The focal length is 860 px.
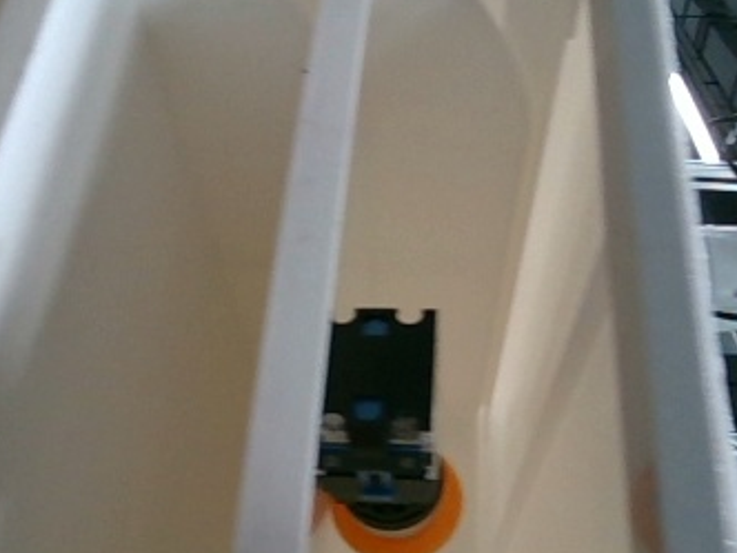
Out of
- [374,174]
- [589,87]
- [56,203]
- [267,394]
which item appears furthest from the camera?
[374,174]

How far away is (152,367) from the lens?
0.783ft

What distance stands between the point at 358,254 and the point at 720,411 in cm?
17.8

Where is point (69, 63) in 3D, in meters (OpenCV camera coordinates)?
(-0.068, -0.048, 0.191)

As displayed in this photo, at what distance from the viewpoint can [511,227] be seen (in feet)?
1.019

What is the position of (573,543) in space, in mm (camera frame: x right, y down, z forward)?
(50, 65, 212)

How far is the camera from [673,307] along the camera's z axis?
15.9cm

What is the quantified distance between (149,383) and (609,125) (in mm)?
137

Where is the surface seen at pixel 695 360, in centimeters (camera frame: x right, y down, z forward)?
(5.6, 1.5, 15.3)

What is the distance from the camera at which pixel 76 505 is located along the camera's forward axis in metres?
0.192

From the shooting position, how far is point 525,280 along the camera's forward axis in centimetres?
31.3

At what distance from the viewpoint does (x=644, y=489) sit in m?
0.146

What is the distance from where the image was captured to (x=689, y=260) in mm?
164

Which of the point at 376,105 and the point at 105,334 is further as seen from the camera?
the point at 376,105

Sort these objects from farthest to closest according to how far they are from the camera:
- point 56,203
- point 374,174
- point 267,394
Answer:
point 374,174
point 56,203
point 267,394

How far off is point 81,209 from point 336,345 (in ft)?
0.263

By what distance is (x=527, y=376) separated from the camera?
0.308m

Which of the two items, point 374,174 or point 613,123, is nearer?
point 613,123

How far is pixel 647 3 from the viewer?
0.658ft

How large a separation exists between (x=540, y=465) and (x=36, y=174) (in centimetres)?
17.4

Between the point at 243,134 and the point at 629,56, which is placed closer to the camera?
the point at 629,56

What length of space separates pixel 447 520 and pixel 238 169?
6.03 inches
